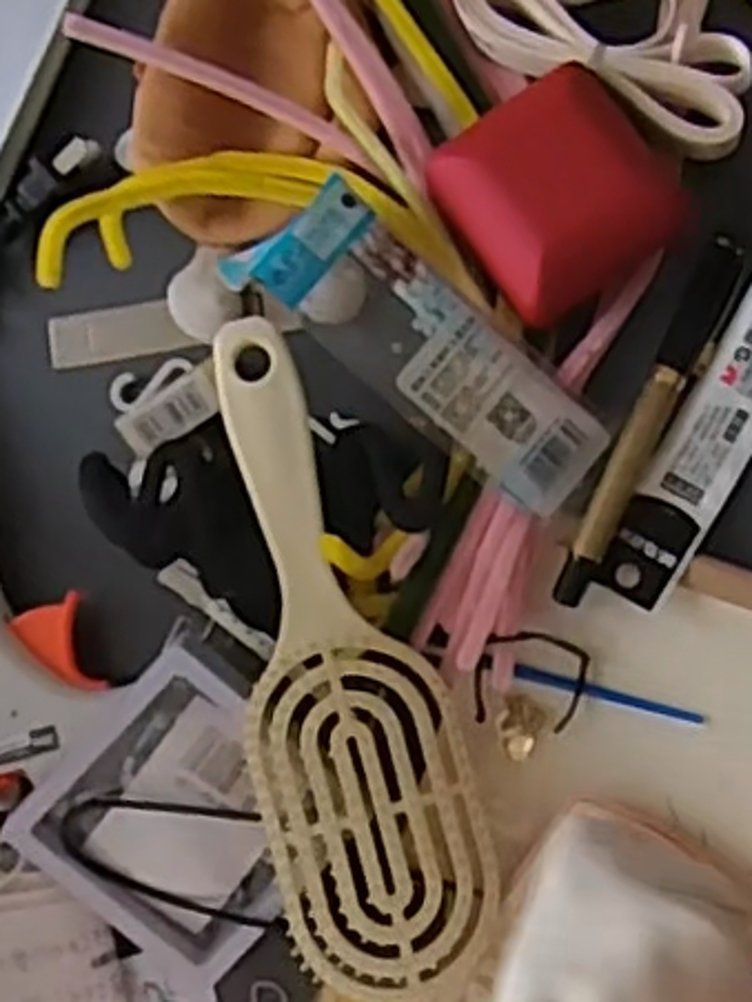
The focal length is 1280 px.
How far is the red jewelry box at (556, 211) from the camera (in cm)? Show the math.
Opposite edges: (490, 280), (669, 156)
Real span parallel to the image plane ≈ 7.4 cm
Apparent span = √((669 − 490)² + (280 − 156)²) = 218 px
Distance from the camera = focal length × real span / apparent span = 1280 × 7.4 / 218 = 43.4 cm
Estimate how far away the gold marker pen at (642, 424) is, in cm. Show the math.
Opposite edges: (733, 241), (567, 606)
Real span parallel to the image plane ≈ 13.8 cm
Apparent span = √((733 − 567)² + (606 − 241)²) = 401 px
Distance from the camera = focal length × real span / apparent span = 1280 × 13.8 / 401 = 44.0 cm
